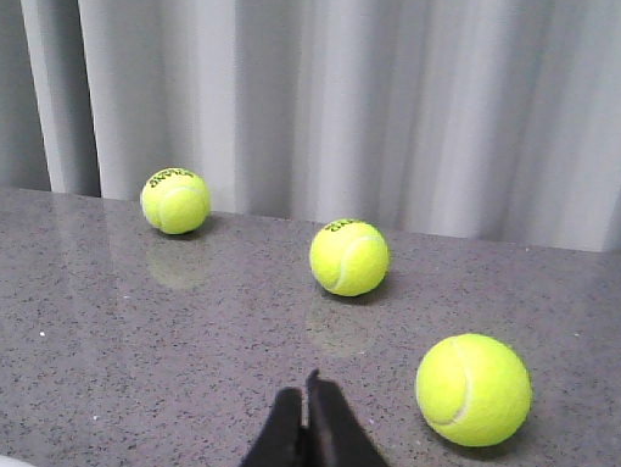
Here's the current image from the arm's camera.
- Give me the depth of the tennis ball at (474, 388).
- ~34.4 cm
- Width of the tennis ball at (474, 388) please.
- ~6.6 cm
